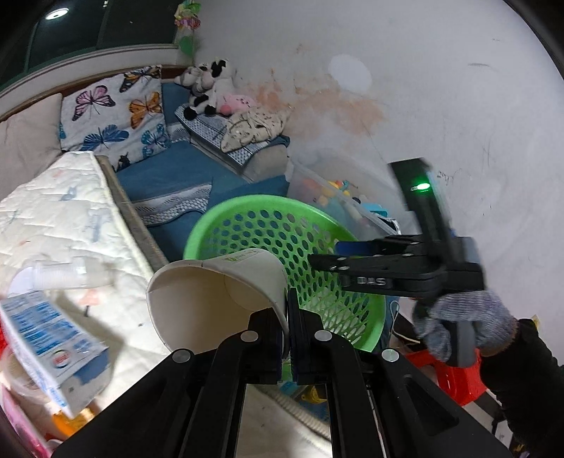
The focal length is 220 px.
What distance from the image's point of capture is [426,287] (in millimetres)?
129

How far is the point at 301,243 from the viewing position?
39.2cm

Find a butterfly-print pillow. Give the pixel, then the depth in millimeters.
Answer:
[112,119], 634 millimeters

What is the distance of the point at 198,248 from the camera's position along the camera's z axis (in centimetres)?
22.7

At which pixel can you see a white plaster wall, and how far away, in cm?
[423,87], 49.1 cm

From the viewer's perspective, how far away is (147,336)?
0.500 ft

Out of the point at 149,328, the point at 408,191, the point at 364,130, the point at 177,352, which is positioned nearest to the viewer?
the point at 177,352

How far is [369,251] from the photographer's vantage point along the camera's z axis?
24.3 centimetres

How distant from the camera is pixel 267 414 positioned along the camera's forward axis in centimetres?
13.8

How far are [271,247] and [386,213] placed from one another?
0.54m

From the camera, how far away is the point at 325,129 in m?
0.82

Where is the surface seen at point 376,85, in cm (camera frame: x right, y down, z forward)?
(35.3, -57.2, 59.7)

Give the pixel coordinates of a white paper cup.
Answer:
(215, 296)

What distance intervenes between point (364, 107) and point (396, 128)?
14.6 centimetres

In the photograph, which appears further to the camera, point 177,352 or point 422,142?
point 422,142

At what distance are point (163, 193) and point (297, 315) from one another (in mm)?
817

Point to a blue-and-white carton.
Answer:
(49,341)

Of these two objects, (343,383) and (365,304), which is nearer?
(343,383)

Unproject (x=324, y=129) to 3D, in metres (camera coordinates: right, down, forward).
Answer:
(0.182, -0.468, 0.825)

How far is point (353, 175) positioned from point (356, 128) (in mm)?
196

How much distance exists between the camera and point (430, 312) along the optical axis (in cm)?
15.3

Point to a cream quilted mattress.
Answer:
(67, 225)
